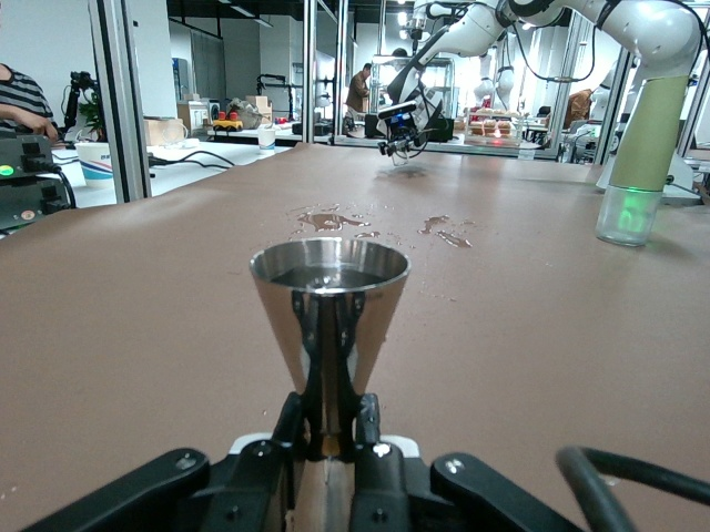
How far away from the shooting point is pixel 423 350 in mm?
332

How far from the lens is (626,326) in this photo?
38.9cm

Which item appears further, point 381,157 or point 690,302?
point 381,157

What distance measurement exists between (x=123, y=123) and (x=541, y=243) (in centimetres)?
64.2

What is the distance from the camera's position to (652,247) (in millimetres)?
636

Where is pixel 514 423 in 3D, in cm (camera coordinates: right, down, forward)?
(9.5, 9.3, 26.0)

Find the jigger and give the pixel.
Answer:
(330,289)

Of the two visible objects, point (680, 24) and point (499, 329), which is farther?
point (680, 24)

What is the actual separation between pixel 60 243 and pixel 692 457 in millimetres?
625

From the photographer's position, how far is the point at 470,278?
1.574 ft

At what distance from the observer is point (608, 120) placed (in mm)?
1611

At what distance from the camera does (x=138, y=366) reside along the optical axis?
29.4cm

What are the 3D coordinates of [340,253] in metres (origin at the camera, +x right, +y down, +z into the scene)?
(-0.006, -0.006, 0.148)

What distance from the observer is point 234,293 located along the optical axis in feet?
1.352

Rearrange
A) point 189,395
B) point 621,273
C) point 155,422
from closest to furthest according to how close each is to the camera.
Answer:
1. point 155,422
2. point 189,395
3. point 621,273

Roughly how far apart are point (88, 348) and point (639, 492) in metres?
0.357

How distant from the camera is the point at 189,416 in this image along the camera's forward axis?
0.251m

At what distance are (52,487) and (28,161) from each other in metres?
0.566
